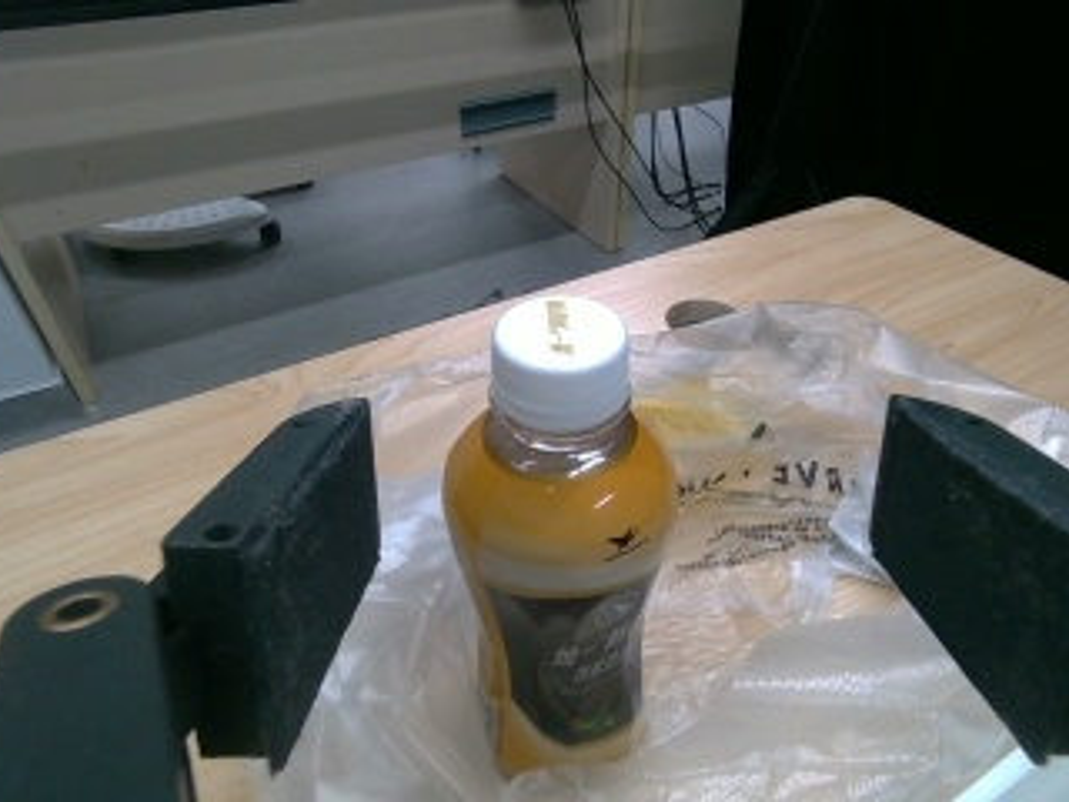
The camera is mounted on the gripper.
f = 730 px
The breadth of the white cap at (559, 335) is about 0.028 metres.
